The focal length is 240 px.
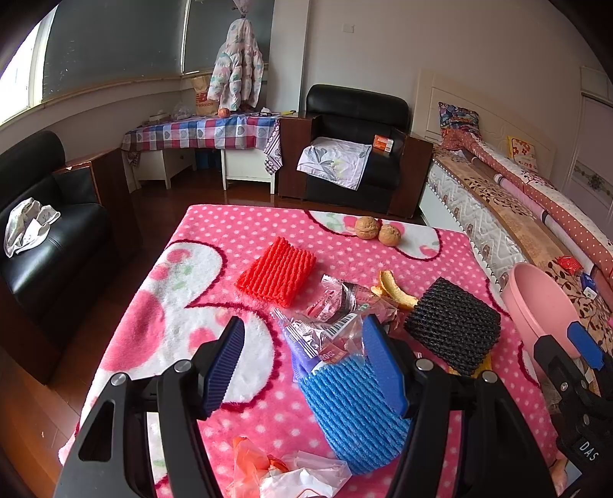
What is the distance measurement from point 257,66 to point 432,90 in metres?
1.357

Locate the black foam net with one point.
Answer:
[453,326]

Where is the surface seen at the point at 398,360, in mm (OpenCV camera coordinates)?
(35, 42, 78)

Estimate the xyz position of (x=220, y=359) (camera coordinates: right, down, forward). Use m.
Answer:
(-0.033, 0.042, 0.079)

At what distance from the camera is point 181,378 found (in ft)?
0.205

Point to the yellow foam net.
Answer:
(484, 363)

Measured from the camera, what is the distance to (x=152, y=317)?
0.690ft

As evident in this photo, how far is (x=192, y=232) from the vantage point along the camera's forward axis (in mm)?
332

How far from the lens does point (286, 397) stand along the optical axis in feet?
0.557

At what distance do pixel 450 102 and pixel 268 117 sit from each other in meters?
1.448

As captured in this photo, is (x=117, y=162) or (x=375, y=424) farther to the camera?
(x=117, y=162)

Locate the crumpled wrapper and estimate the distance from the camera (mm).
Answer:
[326, 339], 158 mm

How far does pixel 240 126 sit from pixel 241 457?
4.989 feet

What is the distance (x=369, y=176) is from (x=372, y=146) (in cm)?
39.4

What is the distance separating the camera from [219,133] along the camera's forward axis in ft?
4.290

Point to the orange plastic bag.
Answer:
[253, 466]

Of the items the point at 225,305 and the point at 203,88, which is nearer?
the point at 225,305

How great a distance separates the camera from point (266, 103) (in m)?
1.703

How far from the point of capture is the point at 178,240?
0.312 m

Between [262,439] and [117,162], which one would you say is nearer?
[262,439]

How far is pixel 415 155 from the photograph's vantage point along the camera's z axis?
1209 millimetres
